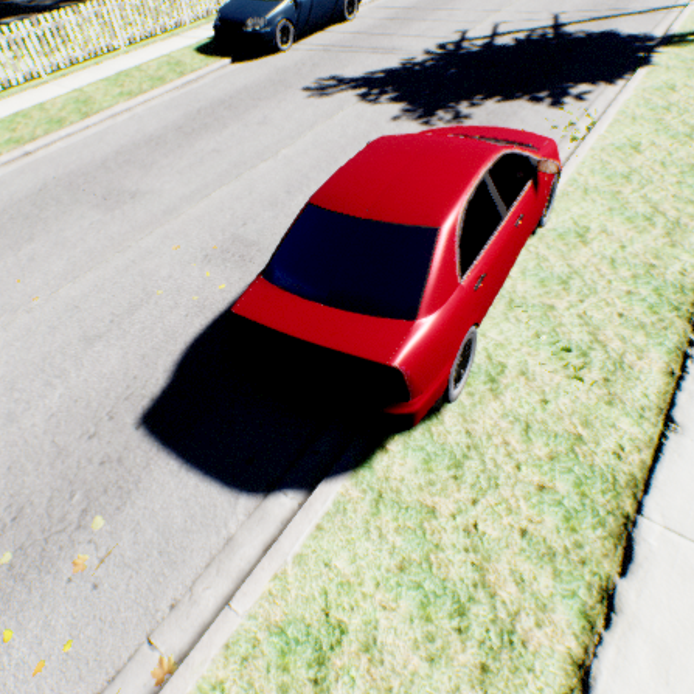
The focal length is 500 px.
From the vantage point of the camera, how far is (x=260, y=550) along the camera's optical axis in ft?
12.9

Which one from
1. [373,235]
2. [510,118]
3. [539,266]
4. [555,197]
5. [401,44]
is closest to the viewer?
[373,235]

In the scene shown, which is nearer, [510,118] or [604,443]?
[604,443]

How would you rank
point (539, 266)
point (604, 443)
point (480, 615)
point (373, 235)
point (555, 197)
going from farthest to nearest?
point (555, 197), point (539, 266), point (604, 443), point (373, 235), point (480, 615)

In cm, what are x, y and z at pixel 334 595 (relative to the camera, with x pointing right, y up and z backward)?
(-9, -170, -359)

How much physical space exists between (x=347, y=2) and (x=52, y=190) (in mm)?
10314

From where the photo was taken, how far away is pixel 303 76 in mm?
10947

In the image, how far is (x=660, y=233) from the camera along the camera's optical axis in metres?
6.07

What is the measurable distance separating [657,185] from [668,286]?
2211 millimetres

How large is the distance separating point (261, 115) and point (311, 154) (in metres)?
2.15

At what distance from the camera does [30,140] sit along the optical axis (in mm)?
9242

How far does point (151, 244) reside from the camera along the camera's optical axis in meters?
6.75

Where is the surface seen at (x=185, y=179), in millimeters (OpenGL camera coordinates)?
(-2691, 2804, -7974)

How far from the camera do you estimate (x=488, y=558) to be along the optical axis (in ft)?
12.1

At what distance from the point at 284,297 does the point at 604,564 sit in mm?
3013

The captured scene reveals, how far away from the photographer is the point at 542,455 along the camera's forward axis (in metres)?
4.20

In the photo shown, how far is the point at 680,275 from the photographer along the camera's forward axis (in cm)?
555

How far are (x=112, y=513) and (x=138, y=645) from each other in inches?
41.6

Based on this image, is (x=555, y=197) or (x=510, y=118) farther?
(x=510, y=118)

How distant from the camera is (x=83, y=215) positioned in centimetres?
742

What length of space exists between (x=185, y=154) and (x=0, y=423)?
5.66 m

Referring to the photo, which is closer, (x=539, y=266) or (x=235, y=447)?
(x=235, y=447)

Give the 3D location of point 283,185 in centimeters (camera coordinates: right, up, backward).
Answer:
(-101, 257, -763)
